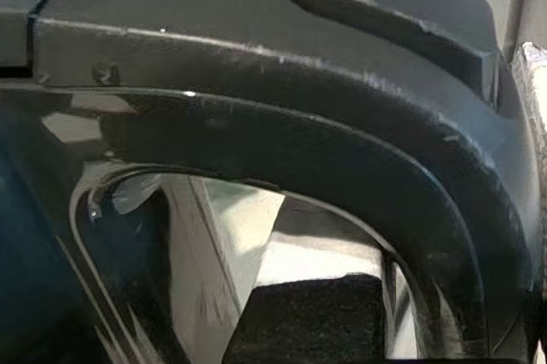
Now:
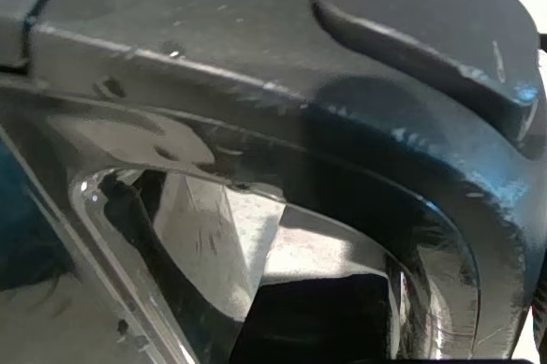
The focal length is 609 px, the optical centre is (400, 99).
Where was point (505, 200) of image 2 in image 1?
moved
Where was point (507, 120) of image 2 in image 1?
on the gripper
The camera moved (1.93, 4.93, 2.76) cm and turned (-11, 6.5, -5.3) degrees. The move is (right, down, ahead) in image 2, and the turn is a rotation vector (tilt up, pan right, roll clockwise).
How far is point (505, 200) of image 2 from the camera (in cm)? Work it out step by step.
Match in image 1: it moved, so can't triangulate
Depth ≈ 7.3 cm
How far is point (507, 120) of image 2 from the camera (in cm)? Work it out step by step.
Match in image 1: it moves with the camera, so can't triangulate
Depth ≈ 7.5 cm
